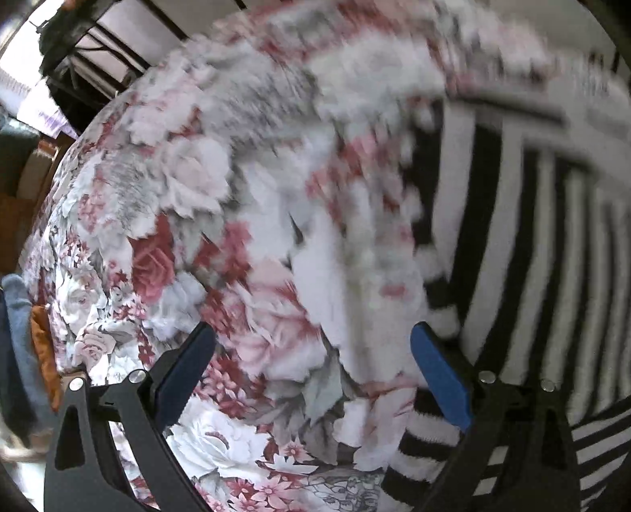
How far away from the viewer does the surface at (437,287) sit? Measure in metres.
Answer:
0.103
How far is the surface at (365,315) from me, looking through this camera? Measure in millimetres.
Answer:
114
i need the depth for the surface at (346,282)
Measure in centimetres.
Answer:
11.6
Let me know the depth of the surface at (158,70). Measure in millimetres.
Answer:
210
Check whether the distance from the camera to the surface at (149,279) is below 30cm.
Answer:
yes
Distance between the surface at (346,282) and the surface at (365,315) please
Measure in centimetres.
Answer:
1.8
